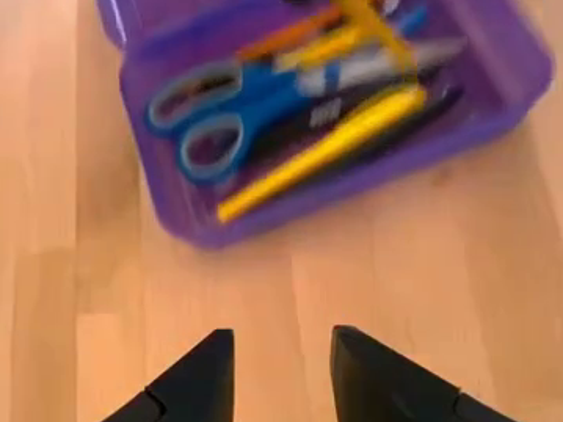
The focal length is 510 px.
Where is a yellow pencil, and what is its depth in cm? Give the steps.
Location: (375, 118)
Edge pixels: (218, 216), (421, 88)
Span in pixels = √((421 - 218)² + (216 - 88)²) = 240 px
True span ≈ 13.8 cm
Depth = focal length · true span / span in pixels = 510 · 13.8 / 240 = 29.3 cm
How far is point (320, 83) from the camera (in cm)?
30.5
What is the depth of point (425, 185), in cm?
29.0
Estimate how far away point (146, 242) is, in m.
0.326
